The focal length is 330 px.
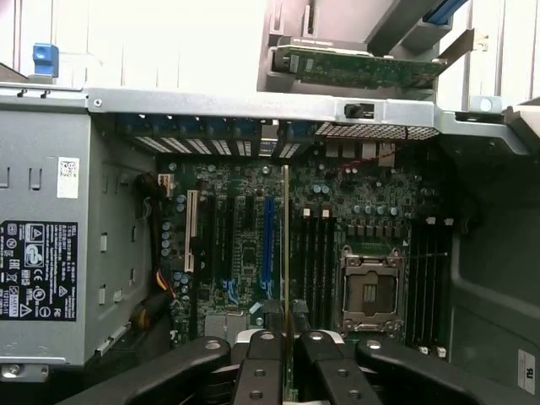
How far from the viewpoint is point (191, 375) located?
0.088 meters

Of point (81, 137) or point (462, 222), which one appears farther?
point (462, 222)

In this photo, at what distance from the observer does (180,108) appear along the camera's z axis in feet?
0.690

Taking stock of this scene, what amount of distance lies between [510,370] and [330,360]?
11.53 inches

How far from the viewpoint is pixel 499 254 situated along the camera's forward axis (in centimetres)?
31.1

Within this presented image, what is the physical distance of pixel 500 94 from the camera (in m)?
0.399

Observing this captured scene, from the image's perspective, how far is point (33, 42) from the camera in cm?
36.6

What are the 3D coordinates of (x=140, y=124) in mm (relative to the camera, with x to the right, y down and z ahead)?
(-96, -62, 248)

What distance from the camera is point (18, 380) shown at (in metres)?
0.213

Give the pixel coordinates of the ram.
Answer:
(285, 253)

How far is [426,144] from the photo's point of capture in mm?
352

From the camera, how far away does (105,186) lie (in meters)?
0.242

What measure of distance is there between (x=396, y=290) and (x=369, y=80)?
0.231m

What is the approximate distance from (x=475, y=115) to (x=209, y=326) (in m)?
0.314

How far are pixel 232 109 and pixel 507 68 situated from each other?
1.244ft

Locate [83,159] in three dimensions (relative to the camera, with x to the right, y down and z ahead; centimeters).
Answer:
(-12.1, -3.1, 21.4)

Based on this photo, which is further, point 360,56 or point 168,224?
point 168,224

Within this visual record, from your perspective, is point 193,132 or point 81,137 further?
point 193,132
